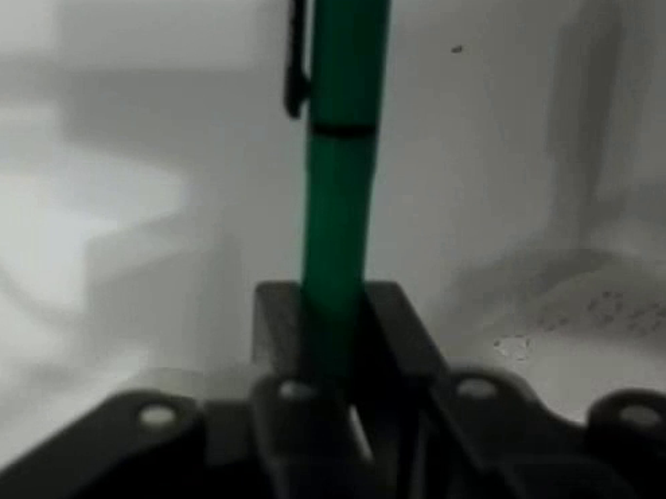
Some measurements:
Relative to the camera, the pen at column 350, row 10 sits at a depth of 14.3 centimetres.
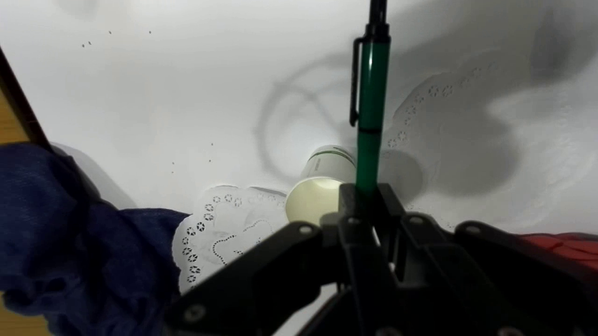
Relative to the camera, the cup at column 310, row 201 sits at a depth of 36.7 centimetres.
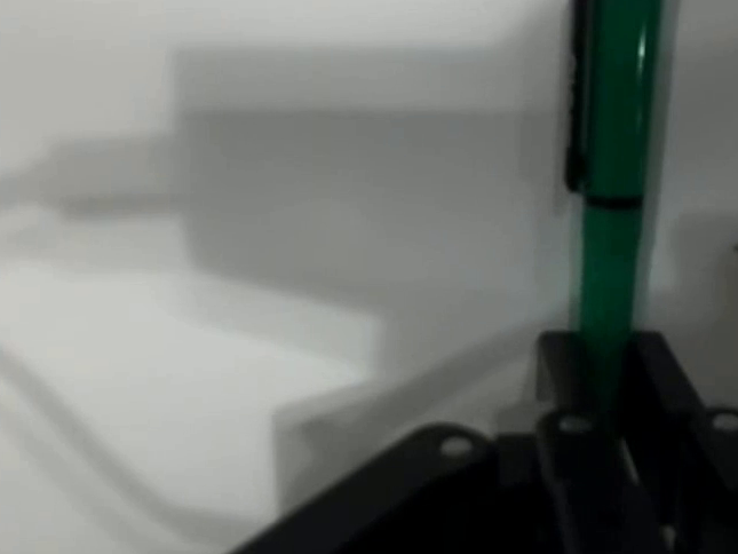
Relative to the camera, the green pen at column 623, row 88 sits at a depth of 13.6 centimetres.
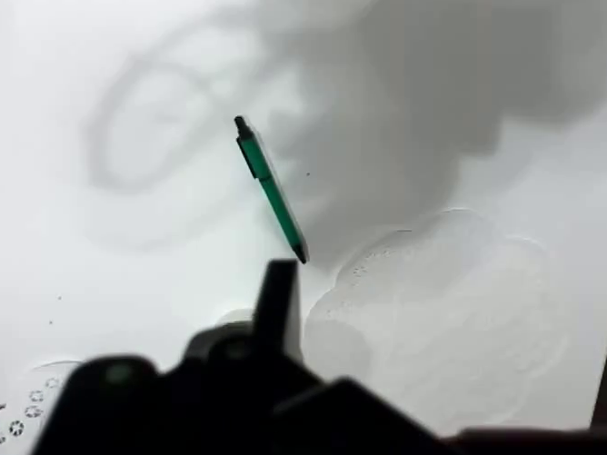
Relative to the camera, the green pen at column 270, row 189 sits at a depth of 55.1 centimetres.
